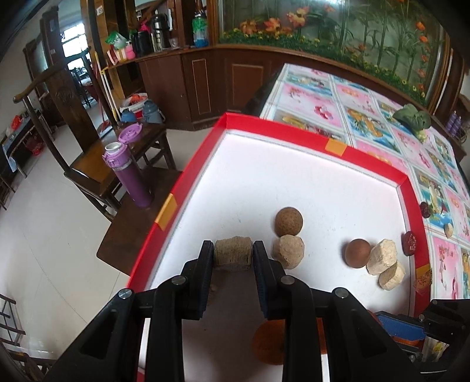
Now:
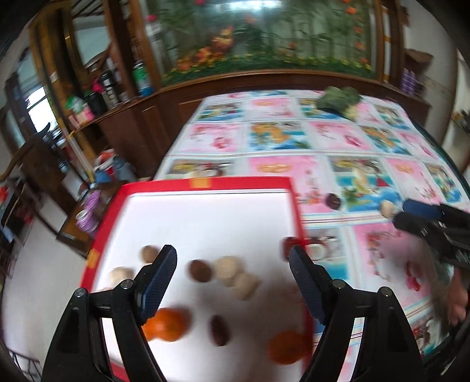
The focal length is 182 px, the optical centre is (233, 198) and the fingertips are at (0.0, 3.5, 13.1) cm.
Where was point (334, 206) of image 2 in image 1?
[424, 214]
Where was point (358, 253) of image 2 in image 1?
[435, 260]
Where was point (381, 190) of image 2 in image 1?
[444, 213]
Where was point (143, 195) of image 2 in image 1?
[245, 135]
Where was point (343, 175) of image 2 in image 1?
[424, 189]
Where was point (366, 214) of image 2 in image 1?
[438, 230]
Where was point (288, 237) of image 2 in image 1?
[412, 232]
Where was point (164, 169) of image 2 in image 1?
[270, 115]
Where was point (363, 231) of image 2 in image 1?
[437, 243]
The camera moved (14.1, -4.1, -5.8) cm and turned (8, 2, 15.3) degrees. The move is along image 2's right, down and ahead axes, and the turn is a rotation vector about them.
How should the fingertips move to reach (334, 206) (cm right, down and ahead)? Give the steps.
Same point in image 1: (424, 214)
Lens distortion: too large to triangulate
Depth by eye ≈ 22.4 cm
Right of the camera ≈ 14.1 cm
Down from the camera ≈ 1.1 cm
Offset = (right, down, depth) - fingertips = (14.1, 1.1, 22.4) - (0.0, 3.5, 13.1) = (14.1, -2.4, 9.3) cm
Between the fingers? no
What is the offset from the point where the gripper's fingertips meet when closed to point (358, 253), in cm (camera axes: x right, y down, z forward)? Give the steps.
Same point in image 1: (435, 260)
Lens distortion: too large to triangulate
Depth by eye ≈ 17.4 cm
Right of the camera ≈ 15.1 cm
Down from the camera ≈ 6.6 cm
Offset = (right, down, depth) - fingertips = (15.1, 6.6, 17.4) - (0.0, 3.5, 13.1) = (15.1, 3.1, 4.3) cm
Between the fingers? no
